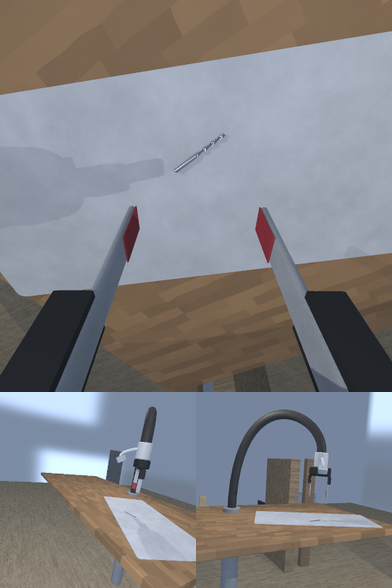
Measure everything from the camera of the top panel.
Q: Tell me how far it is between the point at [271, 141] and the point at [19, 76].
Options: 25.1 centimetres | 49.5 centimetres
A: 25.1 centimetres
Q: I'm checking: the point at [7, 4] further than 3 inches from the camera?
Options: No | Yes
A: Yes
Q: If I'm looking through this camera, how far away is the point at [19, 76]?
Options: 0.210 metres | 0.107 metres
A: 0.210 metres
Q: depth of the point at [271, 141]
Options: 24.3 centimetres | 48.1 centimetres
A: 24.3 centimetres
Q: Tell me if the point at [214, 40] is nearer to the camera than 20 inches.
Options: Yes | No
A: Yes
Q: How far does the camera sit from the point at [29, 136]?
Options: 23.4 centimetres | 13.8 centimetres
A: 23.4 centimetres
